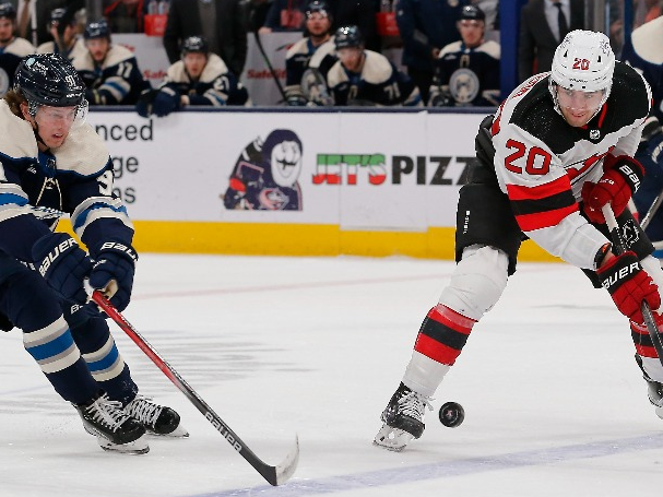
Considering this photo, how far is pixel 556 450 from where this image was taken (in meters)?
7.86

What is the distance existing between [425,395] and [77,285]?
1162 millimetres

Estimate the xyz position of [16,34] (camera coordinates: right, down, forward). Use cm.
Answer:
(-206, -140, 2125)

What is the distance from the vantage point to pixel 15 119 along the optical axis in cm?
758

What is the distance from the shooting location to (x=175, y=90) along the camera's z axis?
19.1 metres

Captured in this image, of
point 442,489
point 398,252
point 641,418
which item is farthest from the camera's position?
point 398,252

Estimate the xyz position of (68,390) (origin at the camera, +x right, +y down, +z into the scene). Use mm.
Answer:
(-633, 341, 7805)

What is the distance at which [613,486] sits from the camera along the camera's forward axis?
6991mm

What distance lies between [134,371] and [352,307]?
361 centimetres

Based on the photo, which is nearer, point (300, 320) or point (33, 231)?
point (33, 231)

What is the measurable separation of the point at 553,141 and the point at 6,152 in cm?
131

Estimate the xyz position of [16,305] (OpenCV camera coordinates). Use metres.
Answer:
(-0.74, 0.13, 7.61)

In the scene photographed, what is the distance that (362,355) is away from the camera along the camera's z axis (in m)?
11.2

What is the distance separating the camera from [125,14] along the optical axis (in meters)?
20.9

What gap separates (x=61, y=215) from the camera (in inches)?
319

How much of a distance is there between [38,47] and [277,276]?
5012 mm

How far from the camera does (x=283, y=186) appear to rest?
1845 centimetres

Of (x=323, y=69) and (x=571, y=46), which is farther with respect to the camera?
(x=323, y=69)

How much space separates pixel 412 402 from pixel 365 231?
10.3 meters

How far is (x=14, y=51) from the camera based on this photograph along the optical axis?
20831mm

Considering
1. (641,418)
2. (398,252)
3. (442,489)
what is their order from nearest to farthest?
(442,489)
(641,418)
(398,252)

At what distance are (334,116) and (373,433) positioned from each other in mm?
9921
